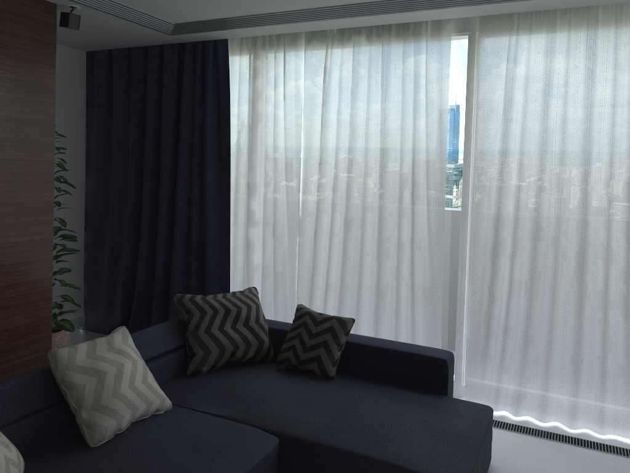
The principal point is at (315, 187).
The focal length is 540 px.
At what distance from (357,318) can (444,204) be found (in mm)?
1047

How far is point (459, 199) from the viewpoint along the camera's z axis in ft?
12.3

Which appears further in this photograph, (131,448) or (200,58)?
(200,58)

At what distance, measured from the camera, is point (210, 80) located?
4.40 meters

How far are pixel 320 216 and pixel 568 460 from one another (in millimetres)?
2148

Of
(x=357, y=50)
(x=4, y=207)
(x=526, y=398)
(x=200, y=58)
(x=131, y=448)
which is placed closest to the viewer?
(x=131, y=448)

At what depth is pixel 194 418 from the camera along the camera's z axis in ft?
8.68

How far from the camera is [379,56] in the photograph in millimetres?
3917

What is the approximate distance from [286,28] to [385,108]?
3.03 feet

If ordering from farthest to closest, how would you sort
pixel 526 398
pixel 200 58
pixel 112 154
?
pixel 112 154 > pixel 200 58 > pixel 526 398

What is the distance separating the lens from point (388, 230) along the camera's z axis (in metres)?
3.88

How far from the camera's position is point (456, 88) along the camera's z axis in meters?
3.75

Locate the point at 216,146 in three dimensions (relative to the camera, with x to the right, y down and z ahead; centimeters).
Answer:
(-81, -34, 444)

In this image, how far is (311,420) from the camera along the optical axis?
8.65 ft

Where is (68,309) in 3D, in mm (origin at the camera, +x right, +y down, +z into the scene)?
(-2241, 1104, 4943)

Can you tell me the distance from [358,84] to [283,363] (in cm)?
198

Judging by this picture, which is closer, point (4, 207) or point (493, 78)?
point (4, 207)

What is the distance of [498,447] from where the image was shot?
3.08 meters

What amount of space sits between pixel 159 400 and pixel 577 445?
7.75 feet

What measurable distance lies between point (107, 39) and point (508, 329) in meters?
3.75

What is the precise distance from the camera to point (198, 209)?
4519 millimetres

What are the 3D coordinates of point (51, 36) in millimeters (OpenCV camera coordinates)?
(-1684, -968, 3479)

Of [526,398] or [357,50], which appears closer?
[526,398]
